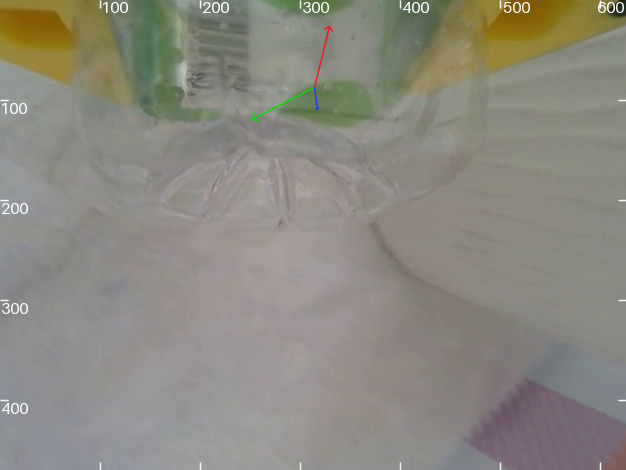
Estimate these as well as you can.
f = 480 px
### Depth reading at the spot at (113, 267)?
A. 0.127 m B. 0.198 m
B

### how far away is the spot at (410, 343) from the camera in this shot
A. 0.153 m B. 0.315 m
B

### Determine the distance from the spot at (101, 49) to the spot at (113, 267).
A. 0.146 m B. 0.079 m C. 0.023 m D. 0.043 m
A

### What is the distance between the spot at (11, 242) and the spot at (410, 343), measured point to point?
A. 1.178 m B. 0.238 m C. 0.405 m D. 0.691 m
B

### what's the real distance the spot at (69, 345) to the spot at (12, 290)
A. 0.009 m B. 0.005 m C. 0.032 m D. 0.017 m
C

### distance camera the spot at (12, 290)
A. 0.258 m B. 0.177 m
B

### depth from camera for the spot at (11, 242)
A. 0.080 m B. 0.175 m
B

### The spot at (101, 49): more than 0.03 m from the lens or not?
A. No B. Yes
B

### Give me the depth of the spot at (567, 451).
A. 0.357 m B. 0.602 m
A

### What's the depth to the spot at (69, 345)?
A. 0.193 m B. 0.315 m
A

